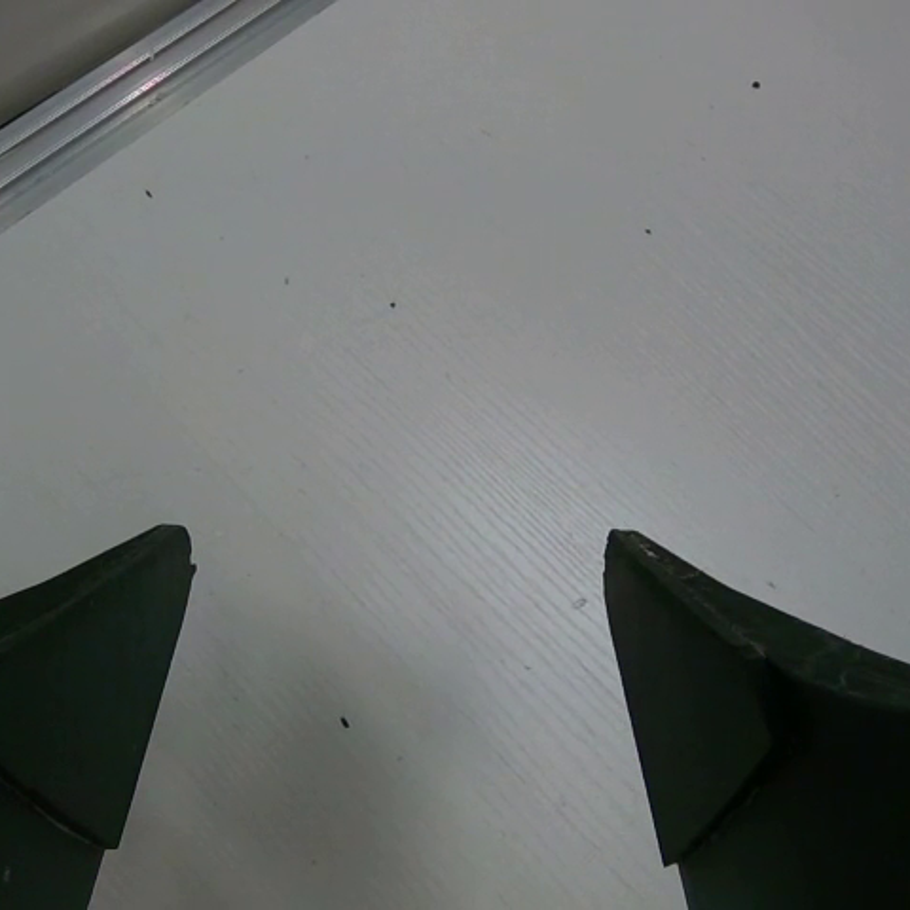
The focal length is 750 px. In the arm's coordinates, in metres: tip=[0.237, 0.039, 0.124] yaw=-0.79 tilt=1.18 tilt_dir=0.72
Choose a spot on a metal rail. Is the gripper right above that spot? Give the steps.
Metal rail: pixel (55, 143)
Going straight down, the gripper lands at: (359, 604)
Gap right in the image ≈ -0.136 m
Gap up in the image ≈ 0.195 m
Image right, in the arm's axes = (cos(yaw), sin(yaw)) = (cos(-0.79), sin(-0.79)) = (0.704, -0.710)
Image up, in the arm's axes = (-sin(yaw), cos(yaw)) = (0.710, 0.704)
Move = gap right × image right + gap up × image up = -0.136 × (0.704, -0.710) + 0.195 × (0.710, 0.704) = (0.043, 0.234) m
Goal = tip + move = (0.237, 0.039) + (0.043, 0.234) = (0.280, 0.273) m
Distance to move = √(0.043² + 0.234²) = 0.238 m
Lined up (within 0.02 m)? 0.238 ≥ 0.02, so no
